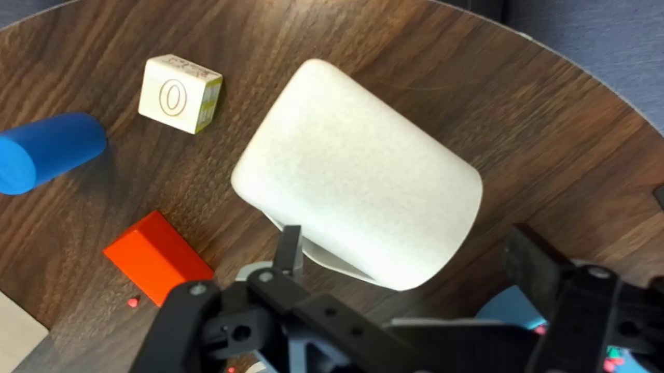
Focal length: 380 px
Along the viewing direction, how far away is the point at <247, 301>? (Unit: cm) 11.2 cm
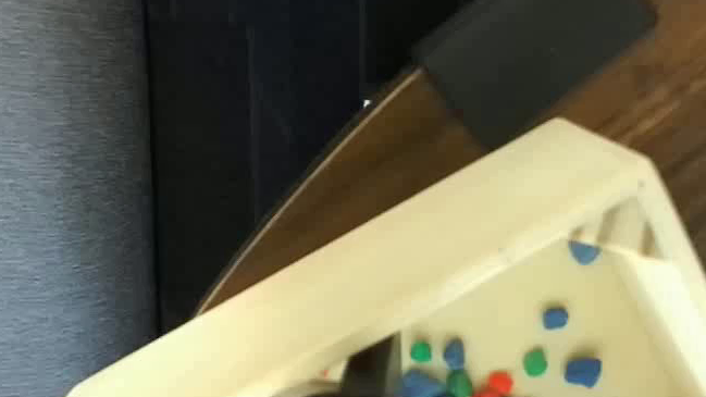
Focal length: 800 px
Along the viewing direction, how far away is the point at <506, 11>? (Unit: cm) 17.7 cm
